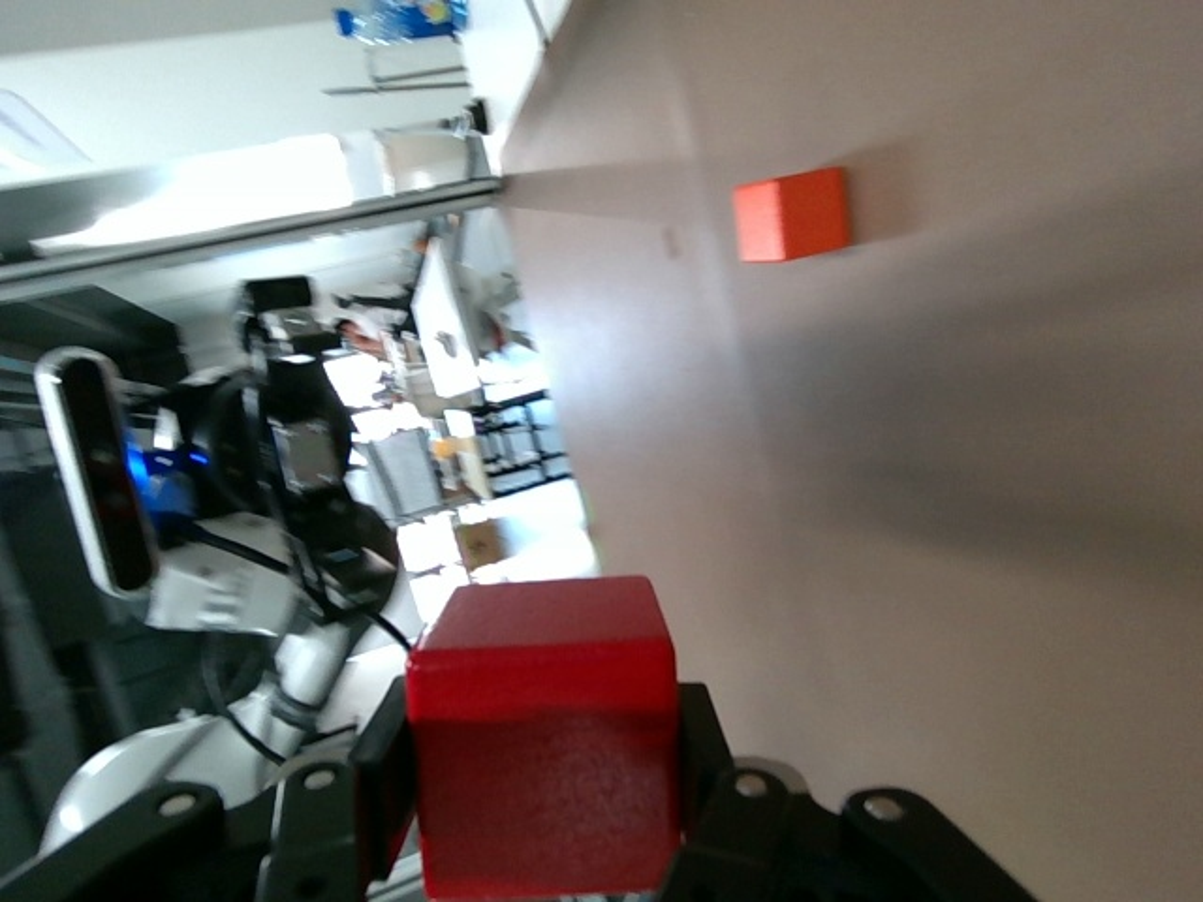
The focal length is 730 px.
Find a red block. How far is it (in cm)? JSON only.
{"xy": [540, 690], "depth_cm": 13.6}
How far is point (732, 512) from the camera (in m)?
0.72
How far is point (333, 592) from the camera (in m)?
0.39
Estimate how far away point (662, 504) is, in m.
0.92
